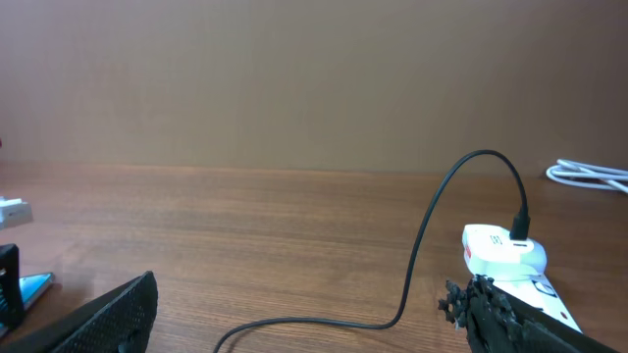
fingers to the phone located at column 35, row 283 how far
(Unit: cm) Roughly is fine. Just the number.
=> 42
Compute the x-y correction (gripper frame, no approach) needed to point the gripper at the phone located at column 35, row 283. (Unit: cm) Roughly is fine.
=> left 31, down 19
